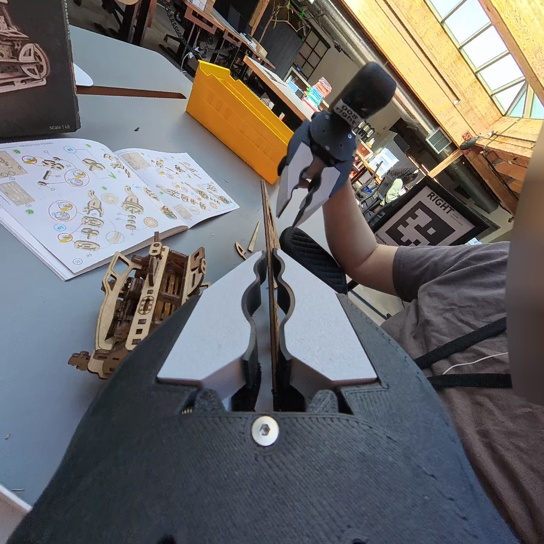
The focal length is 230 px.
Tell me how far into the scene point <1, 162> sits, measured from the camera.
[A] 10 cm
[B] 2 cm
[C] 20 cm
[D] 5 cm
C
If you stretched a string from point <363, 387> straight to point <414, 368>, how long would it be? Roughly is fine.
2 cm
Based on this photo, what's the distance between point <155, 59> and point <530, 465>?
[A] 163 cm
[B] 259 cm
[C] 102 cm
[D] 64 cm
C
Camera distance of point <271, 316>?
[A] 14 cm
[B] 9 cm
A
